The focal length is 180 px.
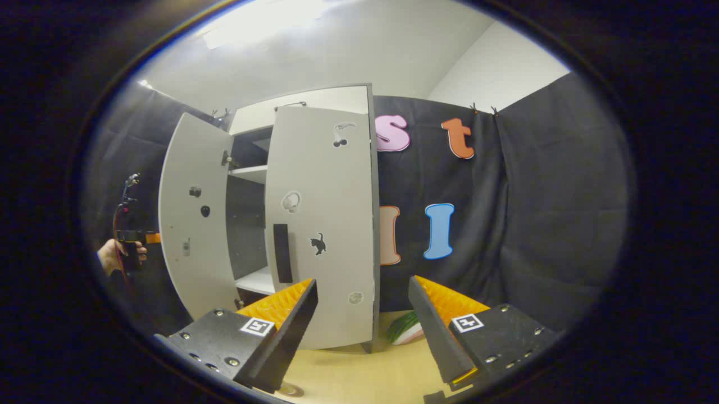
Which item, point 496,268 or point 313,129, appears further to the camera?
point 496,268

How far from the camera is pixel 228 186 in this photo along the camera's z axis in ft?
1.647

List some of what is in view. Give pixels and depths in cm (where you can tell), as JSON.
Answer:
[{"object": "bench", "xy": [359, 376]}, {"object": "cabinet", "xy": [314, 224], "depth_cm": 42.7}]

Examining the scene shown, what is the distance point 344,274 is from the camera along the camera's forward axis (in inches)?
16.66

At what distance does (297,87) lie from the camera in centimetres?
162.5

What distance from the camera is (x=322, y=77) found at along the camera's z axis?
60.08 inches

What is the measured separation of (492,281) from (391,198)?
2.940ft

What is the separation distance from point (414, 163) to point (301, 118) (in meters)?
0.577

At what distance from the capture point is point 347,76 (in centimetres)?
156.5

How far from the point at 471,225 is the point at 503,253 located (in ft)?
1.072

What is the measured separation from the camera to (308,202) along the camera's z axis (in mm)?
428

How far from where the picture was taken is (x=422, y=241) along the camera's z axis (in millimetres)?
808

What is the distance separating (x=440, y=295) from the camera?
0.351 ft

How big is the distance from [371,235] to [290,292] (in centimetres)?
33.0

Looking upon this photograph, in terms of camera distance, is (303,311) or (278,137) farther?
(278,137)

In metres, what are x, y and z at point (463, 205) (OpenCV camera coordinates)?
(0.529, -0.007, 0.812)

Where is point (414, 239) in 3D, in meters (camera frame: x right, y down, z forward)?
(0.255, 0.177, 0.808)

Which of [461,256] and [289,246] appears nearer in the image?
[289,246]
